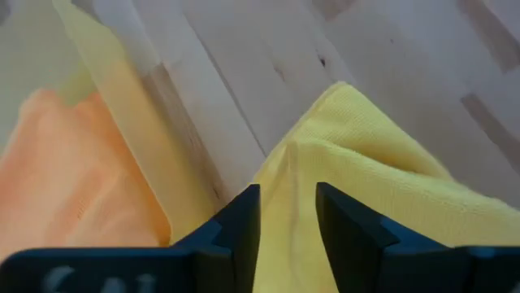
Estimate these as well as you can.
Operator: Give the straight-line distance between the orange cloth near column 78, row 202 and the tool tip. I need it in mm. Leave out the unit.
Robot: 159
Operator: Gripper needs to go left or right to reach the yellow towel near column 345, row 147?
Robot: right
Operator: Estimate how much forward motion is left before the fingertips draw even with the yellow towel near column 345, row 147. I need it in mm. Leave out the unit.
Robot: 58
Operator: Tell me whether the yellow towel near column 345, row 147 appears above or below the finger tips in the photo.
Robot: above
